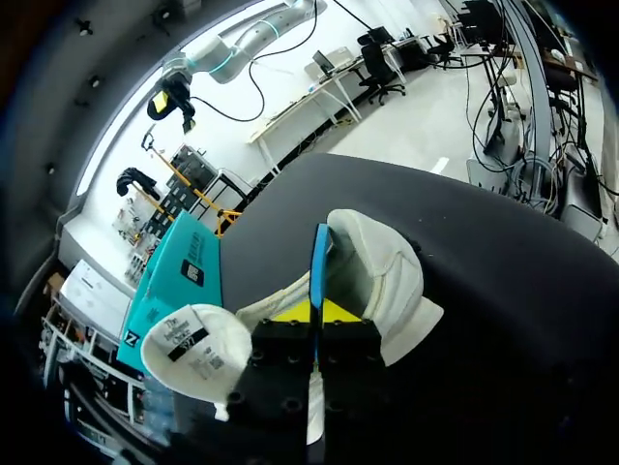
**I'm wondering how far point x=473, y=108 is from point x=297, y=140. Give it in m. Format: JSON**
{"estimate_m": 2.6}

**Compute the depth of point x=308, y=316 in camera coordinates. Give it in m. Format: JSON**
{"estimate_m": 0.1}

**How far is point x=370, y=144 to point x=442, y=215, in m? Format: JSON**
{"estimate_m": 2.1}

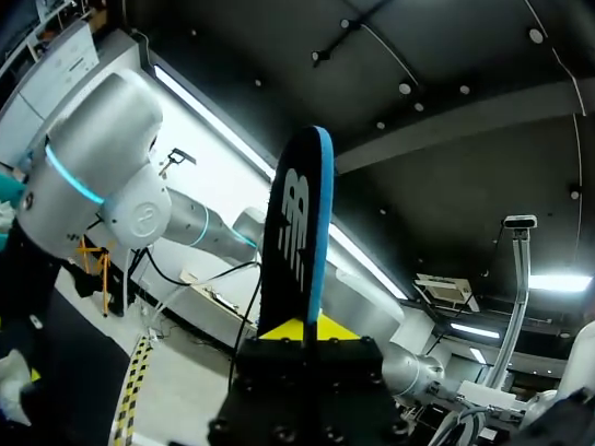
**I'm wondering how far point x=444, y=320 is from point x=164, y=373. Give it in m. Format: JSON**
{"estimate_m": 5.3}

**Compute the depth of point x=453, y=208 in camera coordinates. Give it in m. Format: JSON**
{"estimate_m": 2.6}

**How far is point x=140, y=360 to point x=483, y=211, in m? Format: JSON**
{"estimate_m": 4.0}

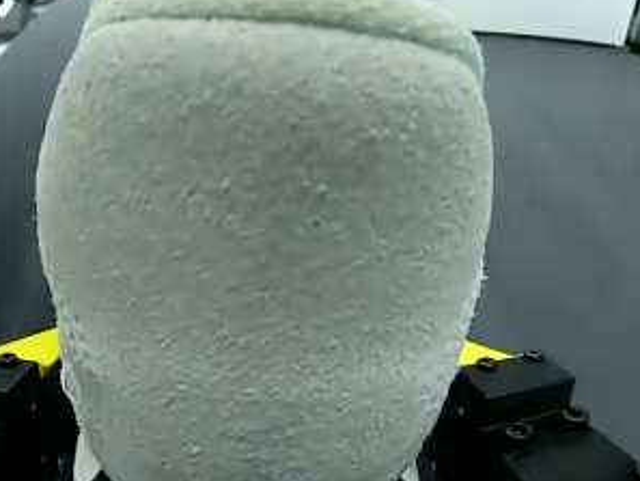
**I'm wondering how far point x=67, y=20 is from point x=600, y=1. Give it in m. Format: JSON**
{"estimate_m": 0.6}

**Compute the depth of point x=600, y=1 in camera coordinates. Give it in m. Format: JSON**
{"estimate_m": 0.4}

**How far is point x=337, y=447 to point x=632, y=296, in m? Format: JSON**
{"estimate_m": 0.2}

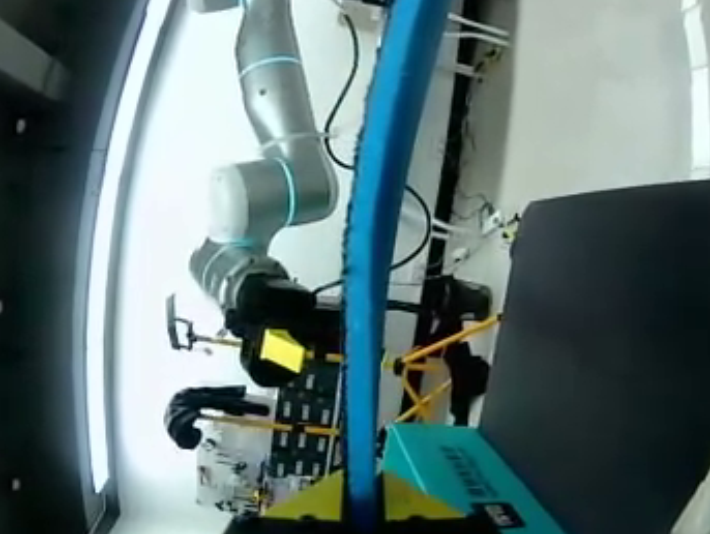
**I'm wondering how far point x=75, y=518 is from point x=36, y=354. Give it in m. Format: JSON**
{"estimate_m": 1.5}

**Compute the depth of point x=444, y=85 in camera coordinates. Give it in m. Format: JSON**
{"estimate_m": 3.3}

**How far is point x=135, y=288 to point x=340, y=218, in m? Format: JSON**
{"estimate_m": 1.6}

